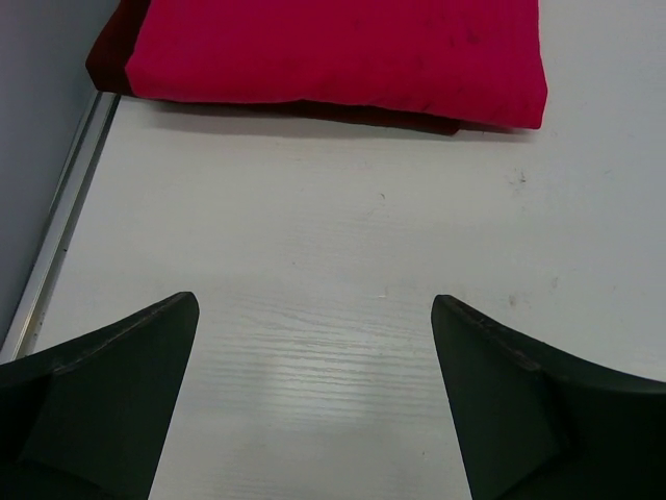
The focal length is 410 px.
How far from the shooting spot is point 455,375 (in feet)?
0.405

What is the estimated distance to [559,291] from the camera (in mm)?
244

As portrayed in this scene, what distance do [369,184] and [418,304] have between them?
8.6 centimetres

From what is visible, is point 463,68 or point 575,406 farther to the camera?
point 463,68

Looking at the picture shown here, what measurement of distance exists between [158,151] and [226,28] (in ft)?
0.307

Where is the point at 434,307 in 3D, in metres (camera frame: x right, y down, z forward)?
(0.039, 0.019, 0.149)

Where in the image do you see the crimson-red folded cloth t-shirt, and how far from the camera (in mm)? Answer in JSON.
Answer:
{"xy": [333, 47], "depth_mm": 243}

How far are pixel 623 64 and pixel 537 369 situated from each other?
0.340 meters

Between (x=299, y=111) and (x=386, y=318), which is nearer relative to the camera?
(x=386, y=318)

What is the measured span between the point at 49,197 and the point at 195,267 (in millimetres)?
134

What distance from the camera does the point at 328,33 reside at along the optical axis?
24.5 cm

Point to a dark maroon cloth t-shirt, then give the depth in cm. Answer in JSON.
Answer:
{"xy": [106, 57], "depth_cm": 27.1}

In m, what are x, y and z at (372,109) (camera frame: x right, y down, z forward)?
(0.030, -0.101, 0.280)

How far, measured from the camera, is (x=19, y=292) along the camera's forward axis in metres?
0.257

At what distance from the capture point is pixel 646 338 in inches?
9.20

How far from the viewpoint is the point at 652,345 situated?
0.761 feet

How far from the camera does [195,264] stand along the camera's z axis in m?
0.252

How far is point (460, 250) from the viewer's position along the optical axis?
0.834 ft

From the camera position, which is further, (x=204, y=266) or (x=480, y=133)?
(x=480, y=133)
